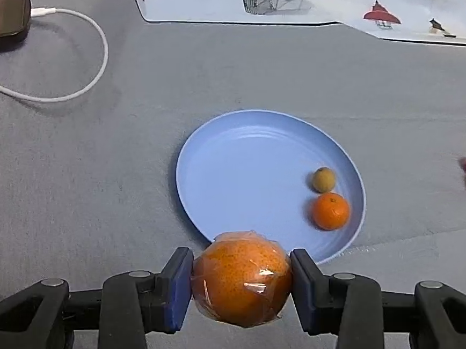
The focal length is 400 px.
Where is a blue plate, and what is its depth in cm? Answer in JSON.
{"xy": [245, 169], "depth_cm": 42.0}
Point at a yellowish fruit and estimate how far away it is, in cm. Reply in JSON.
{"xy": [322, 179], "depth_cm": 41.5}
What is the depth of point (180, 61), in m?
0.522
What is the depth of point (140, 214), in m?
0.343
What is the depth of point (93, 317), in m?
0.091
